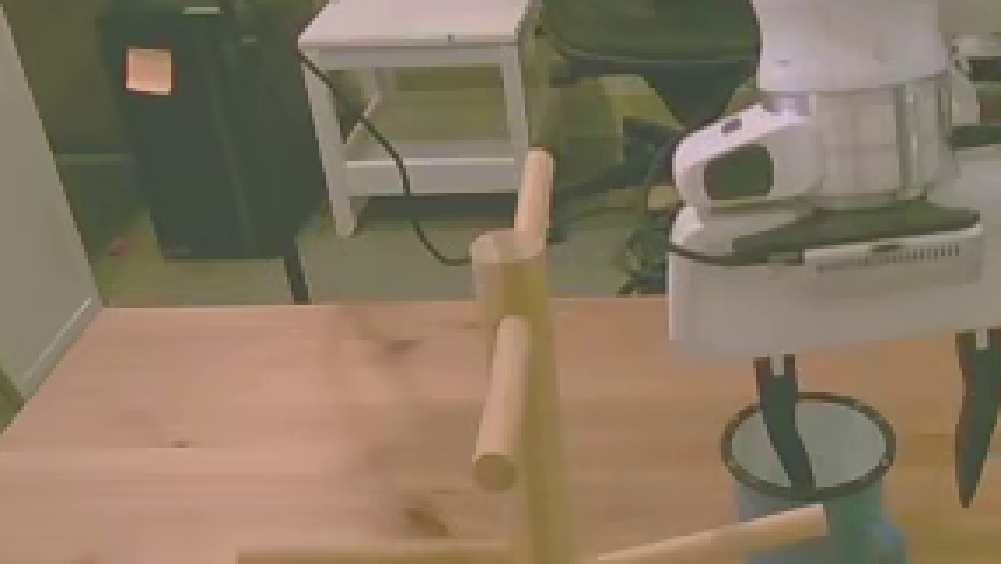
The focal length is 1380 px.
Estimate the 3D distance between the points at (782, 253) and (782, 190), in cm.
3.9
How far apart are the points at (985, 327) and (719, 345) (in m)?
0.129
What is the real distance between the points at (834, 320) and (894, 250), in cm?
4.3
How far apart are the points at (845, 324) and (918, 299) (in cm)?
3.6
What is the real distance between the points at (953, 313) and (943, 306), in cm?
0.7
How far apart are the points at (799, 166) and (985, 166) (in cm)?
9.0
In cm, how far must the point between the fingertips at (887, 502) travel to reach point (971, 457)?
5.0
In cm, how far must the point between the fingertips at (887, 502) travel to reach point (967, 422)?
6.1
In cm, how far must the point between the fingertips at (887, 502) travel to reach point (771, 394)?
8.9
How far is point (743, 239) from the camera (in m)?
0.643
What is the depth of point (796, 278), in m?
0.648
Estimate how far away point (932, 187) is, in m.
0.635
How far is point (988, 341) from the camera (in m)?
0.669
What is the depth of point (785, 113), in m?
0.610
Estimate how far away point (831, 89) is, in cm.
59.5
